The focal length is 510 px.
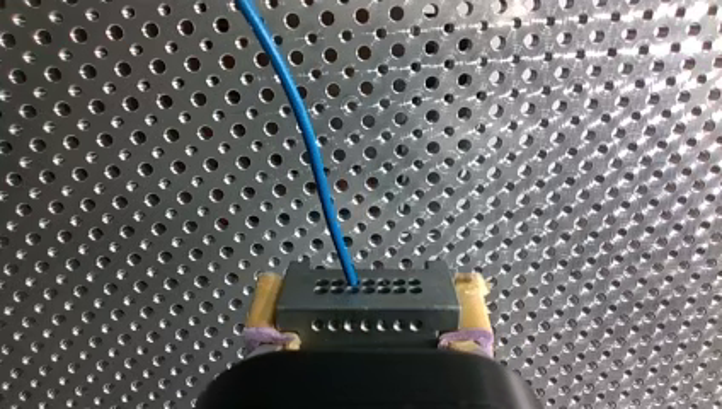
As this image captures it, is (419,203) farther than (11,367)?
No

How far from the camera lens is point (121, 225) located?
332 millimetres

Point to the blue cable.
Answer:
[310,145]

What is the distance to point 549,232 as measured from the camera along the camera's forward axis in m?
0.353

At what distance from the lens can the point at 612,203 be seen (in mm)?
349

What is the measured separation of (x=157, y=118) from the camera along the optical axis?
0.310 m

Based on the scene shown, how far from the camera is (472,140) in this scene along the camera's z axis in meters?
0.327

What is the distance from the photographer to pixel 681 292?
380 millimetres

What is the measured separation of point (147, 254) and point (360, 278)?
26.1 cm

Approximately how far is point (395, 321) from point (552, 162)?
0.257 metres

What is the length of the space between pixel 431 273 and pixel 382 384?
0.048 m

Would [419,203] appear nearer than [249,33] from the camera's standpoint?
No

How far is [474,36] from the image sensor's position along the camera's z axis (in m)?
0.305

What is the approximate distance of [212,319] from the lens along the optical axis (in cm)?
36.0

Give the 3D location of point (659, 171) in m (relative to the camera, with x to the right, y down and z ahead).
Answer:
(0.199, -0.032, 0.345)

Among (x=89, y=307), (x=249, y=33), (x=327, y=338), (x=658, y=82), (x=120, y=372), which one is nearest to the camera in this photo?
(x=327, y=338)

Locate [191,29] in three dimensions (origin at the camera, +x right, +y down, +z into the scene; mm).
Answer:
(-99, -109, 297)

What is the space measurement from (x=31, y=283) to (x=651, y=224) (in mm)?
423

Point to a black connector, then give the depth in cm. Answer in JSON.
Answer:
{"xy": [366, 309], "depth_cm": 11.2}
